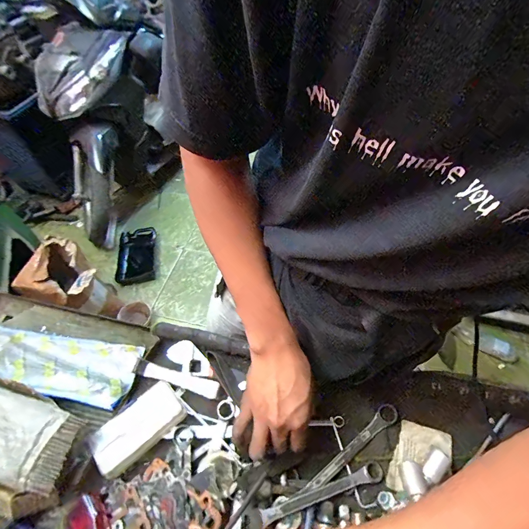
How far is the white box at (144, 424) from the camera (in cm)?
45.4
